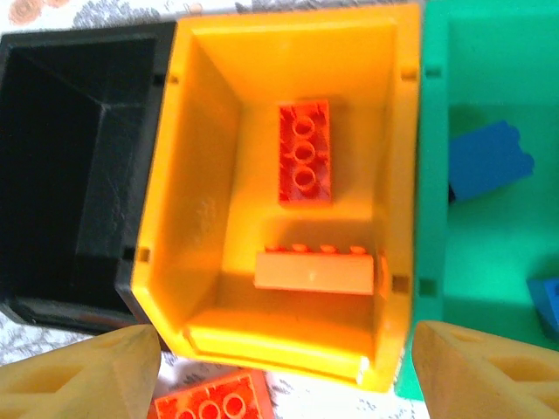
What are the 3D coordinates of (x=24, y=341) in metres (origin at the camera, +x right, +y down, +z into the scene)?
(-0.198, 0.102, 0.258)

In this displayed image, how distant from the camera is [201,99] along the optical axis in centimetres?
18.5

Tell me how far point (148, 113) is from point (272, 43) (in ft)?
0.235

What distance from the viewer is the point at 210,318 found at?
19.2 cm

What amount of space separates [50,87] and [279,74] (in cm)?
15.8

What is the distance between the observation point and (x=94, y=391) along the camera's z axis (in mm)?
63

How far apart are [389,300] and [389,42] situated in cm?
11.8

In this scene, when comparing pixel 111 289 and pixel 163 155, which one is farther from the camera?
pixel 111 289

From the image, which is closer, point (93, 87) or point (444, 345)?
point (444, 345)

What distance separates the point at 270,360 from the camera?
17.8 centimetres

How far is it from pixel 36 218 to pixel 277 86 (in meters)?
0.182

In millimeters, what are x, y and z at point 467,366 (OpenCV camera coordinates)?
(37, 31, 68)

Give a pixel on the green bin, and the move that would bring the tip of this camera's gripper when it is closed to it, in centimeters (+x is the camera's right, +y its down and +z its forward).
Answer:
(489,245), offset (11.8, -1.5, 10.0)

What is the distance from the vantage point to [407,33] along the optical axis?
0.147 metres

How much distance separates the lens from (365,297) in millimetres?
202

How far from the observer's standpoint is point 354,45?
6.51 inches

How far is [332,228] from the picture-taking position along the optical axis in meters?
0.214

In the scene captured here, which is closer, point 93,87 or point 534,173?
point 534,173

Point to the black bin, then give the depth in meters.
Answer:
(74, 167), 0.252 meters
